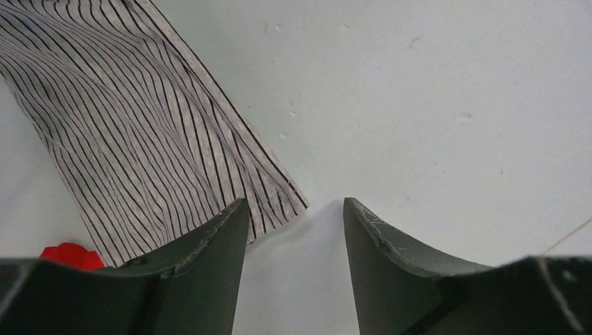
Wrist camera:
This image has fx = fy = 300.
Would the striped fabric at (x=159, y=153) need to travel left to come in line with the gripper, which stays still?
Nope.
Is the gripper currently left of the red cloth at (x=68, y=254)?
Nope.
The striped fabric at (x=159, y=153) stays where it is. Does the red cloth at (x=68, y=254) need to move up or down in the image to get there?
Up.
